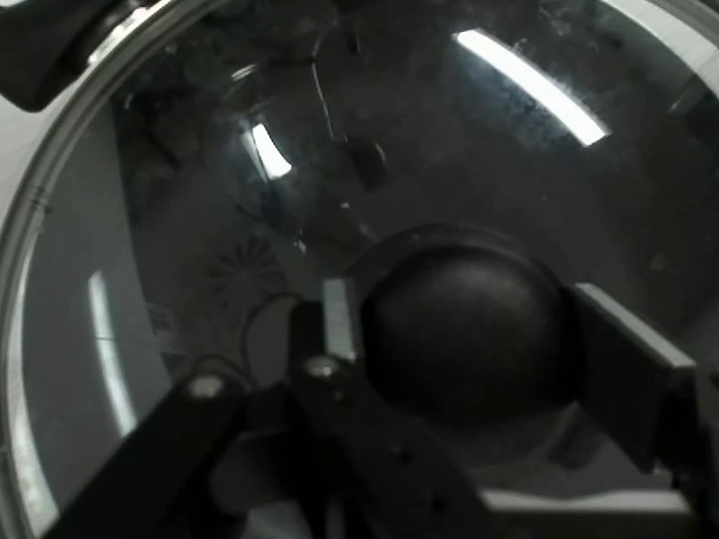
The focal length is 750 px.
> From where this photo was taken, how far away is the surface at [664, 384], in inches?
about 5.1 in
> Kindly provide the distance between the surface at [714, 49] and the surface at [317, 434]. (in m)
about 0.181 m
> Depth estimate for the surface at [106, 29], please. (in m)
about 0.240 m
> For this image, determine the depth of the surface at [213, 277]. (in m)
about 0.216 m
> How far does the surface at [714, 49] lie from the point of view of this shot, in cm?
about 22.4 cm
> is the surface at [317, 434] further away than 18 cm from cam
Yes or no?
no
